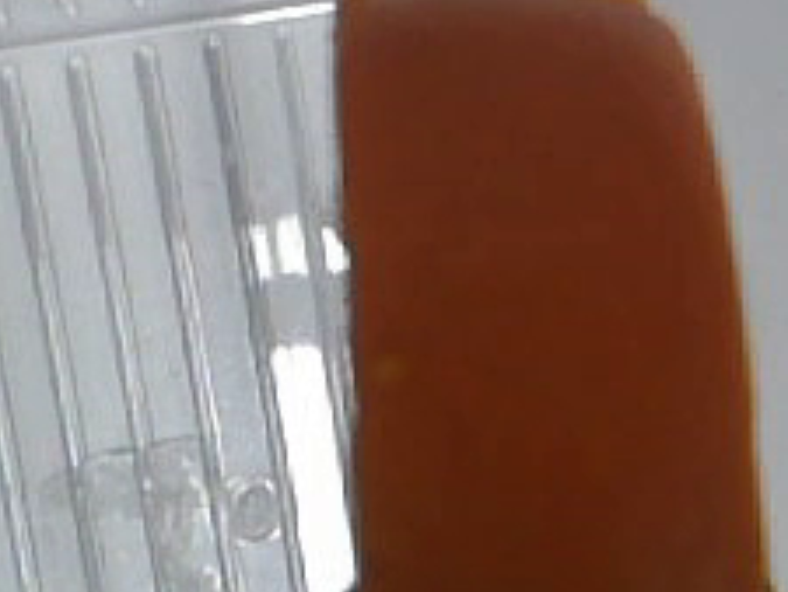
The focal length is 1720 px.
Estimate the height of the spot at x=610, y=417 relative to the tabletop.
20.4 cm.
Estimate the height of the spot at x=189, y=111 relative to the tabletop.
0.0 cm.
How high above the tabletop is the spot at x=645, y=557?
20.6 cm.
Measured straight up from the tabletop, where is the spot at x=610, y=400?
20.3 cm.
